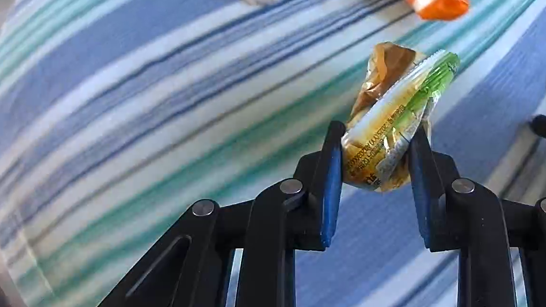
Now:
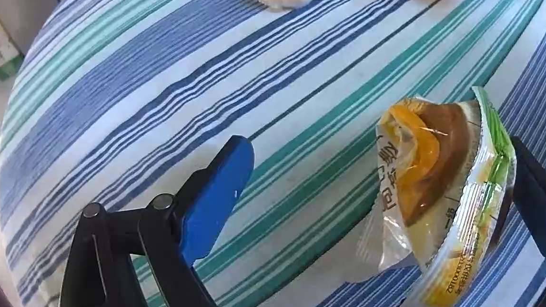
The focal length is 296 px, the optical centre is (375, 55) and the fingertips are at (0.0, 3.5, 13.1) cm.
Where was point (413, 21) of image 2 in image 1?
[371, 36]
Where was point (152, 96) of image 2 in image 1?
[129, 68]
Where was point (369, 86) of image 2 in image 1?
[316, 94]
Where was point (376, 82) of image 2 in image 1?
[323, 90]
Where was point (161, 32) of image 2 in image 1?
[142, 6]
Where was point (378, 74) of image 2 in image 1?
[327, 82]
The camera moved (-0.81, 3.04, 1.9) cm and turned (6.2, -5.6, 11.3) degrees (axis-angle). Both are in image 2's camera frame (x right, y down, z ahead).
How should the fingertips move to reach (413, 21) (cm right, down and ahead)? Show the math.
Same point in image 1: (371, 36)
Lens distortion: small
Without the rotation = (371, 36) rotated by (-6.2, 5.6, -11.3) degrees = (399, 66)
Shift in y = 66 - 21 = 45 px
Pixels from centre = 66 - 55 = 11 px
Depth = (focal length * move down - pixels from centre * move ahead) / shift = (296 * 3.04 - 11 * 1.9) / 45 = (899.84 - 20.9) / 45 = 878.94 / 45 = 19.5 cm
Right of the camera = (x - centre x) * depth / focal length = (413 - 375) * 19.5 / 296 = 2.5 cm
Down from the camera = (y - centre y) * depth / focal length = (21 - 55) * 19.5 / 296 = -2.2 cm
Offset = (right, down, depth) - fingertips = (2.5, -2.2, 19.5) - (0.0, 3.5, 13.1) = (2.5, -5.7, 6.4) cm
Is that point where the fingertips would close? no
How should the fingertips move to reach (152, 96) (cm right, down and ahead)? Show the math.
Same point in image 1: (129, 68)
Lens distortion: too large to triangulate
Depth by eye ~ 13.5 cm
Right of the camera ~ -13.0 cm
Down from the camera ~ 2.4 cm
Offset = (right, down, depth) - fingertips = (-13.0, 2.4, 13.5) - (0.0, 3.5, 13.1) = (-13.0, -1.1, 0.4) cm
Is that point where the fingertips would close? no
